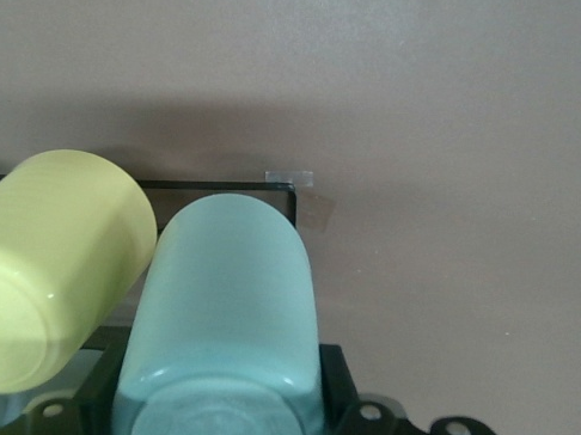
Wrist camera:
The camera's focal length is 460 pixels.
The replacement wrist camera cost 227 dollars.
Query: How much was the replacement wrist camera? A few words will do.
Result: 227 dollars
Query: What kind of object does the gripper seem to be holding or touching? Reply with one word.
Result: Cup
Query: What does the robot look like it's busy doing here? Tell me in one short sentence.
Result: It seems to be picking up or placing a light blue cup next to a yellow one.
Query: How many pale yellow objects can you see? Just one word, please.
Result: One
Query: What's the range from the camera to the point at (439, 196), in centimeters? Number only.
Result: 30.7
